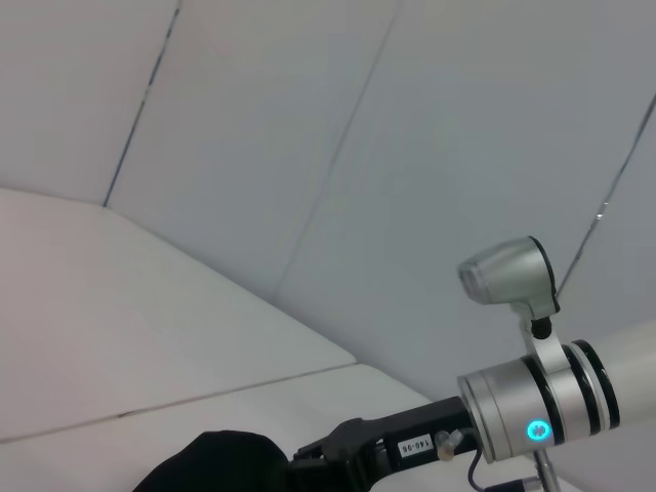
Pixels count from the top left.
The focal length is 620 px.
Q1. Is the spot at (x=287, y=379) nearer to the point the photo was taken from than the shirt seen at (x=210, y=464)?
1) Yes
2) No
A1. 2

Q2. From the camera, how far is the spot at (x=26, y=202)?
1) 96.1 centimetres
2) 53.5 centimetres
A2. 1

Q3. Estimate the true distance between the shirt seen at (x=210, y=464) and the spot at (x=380, y=296).
1) 32.9 centimetres
2) 92.3 centimetres
3) 55.1 centimetres
A3. 3

Q4. between the spot at (x=327, y=65) and the spot at (x=575, y=404) which is further from camera
1) the spot at (x=575, y=404)
2) the spot at (x=327, y=65)
A4. 2

Q5. The spot at (x=200, y=413) — depth?
1) 18.1 centimetres
2) 10.3 centimetres
3) 55.2 centimetres
4) 31.6 centimetres
A5. 3

Q6. So how far away from us is the spot at (x=300, y=379) in this picture?
1) 37.6 centimetres
2) 73.7 centimetres
3) 52.6 centimetres
A6. 2

